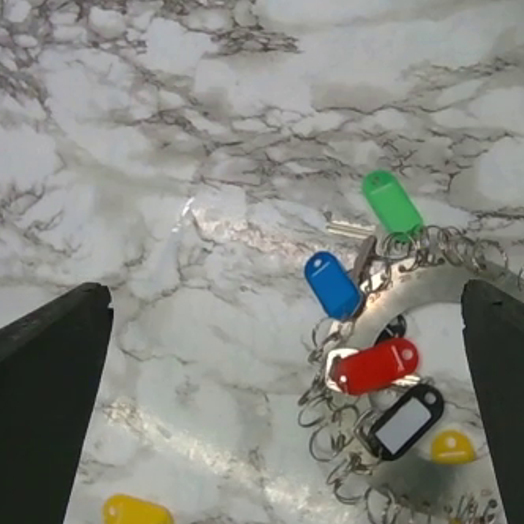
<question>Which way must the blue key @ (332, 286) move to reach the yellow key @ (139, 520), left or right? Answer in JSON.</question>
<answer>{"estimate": "left"}</answer>
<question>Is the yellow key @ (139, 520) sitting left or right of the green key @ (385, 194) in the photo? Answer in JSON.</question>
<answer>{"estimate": "left"}</answer>
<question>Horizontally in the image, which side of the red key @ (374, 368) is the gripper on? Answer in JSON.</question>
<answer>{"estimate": "left"}</answer>
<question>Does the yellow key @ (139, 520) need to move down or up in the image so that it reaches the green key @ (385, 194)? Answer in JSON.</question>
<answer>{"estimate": "up"}</answer>
